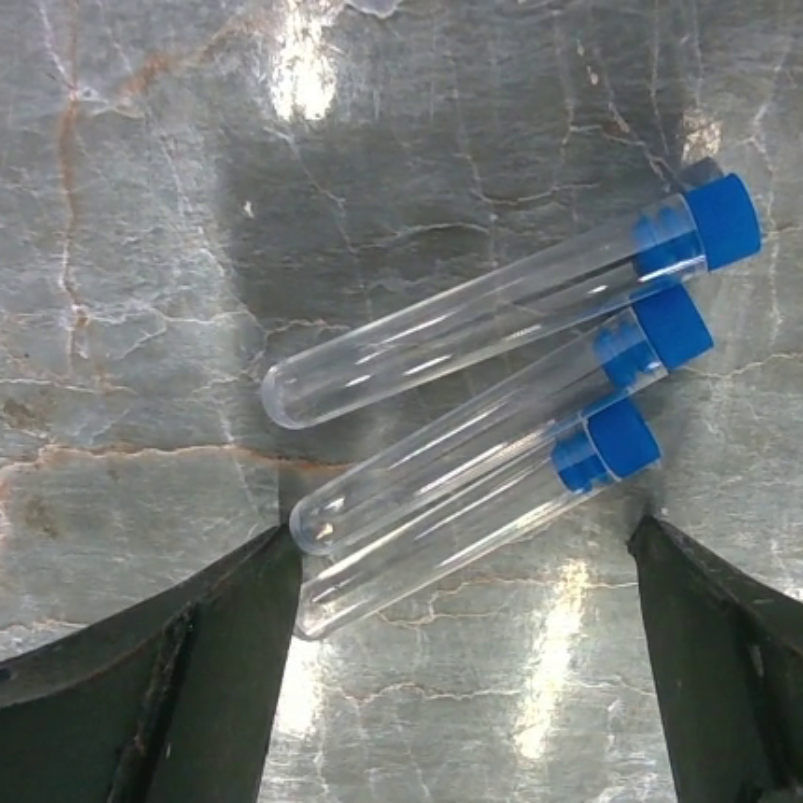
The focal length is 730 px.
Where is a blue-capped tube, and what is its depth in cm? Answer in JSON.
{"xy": [703, 228], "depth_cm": 10.7}
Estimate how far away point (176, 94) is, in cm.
10.7
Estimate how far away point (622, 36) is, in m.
0.104
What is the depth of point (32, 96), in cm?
10.7
